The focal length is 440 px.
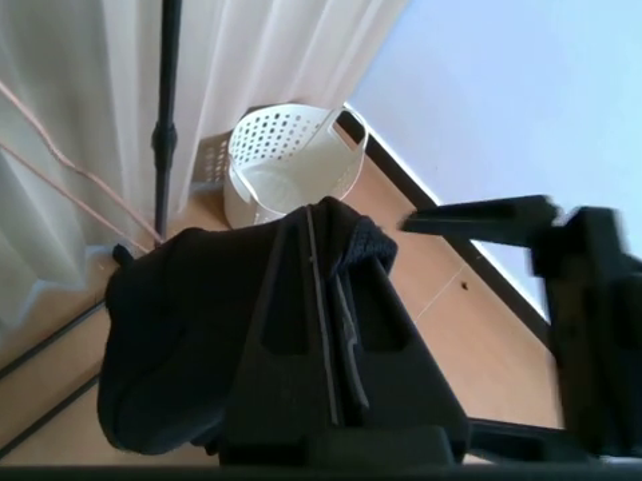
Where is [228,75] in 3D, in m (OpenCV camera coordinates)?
(-0.226, -0.398, 1.040)

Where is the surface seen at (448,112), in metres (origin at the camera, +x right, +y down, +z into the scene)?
(0.420, -0.425, 1.494)

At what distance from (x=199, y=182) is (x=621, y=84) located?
1.215 m

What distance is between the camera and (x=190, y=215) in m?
1.478

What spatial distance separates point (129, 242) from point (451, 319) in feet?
3.791

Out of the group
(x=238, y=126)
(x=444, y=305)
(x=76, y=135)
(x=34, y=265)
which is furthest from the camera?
(x=444, y=305)

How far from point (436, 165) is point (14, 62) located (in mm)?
1351

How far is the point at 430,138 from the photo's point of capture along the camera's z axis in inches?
62.99

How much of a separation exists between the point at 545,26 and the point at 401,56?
449mm

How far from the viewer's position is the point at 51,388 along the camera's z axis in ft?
3.721

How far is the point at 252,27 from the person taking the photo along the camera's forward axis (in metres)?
0.942

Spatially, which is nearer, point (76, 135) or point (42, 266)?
point (76, 135)

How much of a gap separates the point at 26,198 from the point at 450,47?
1220mm

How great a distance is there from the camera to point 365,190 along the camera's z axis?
180.4 cm

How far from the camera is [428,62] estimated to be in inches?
56.60

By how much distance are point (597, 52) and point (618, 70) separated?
0.213 feet

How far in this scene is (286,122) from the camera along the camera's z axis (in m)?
1.448

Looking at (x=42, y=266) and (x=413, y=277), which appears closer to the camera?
(x=42, y=266)

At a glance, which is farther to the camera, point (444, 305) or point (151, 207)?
point (444, 305)

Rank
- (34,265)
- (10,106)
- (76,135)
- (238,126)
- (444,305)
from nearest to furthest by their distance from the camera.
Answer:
(10,106), (76,135), (34,265), (238,126), (444,305)

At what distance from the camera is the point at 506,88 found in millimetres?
1318

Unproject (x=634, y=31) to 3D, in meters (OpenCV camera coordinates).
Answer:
(0.709, -0.476, 1.055)

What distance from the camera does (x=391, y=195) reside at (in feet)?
6.002
